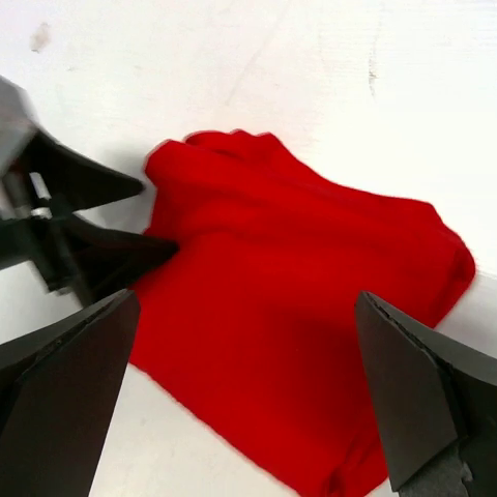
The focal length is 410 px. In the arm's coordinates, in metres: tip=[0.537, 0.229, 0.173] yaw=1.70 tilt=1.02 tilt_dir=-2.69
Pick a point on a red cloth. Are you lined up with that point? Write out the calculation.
Red cloth: pixel (247, 337)
Where the gripper would land if it went straight down: (343, 290)
Offset right in the image ≈ -0.073 m
Offset up in the image ≈ -0.037 m
Image right, in the arm's axes = (cos(yaw), sin(yaw)) = (cos(1.70), sin(1.70)) = (-0.129, 0.992)
Image up, in the arm's axes = (-sin(yaw), cos(yaw)) = (-0.992, -0.129)
Move = offset right · image right + offset up · image up = -0.073 · (-0.129, 0.992) + (-0.037) · (-0.992, -0.129) = (0.046, -0.068) m
Target = tip + move = (0.537, 0.229) + (0.046, -0.068) = (0.583, 0.161) m
Length of the move = √(0.046² + (-0.068)²) = 0.082 m
Lined up (within 0.02 m)? 0.082 ≥ 0.02, so no
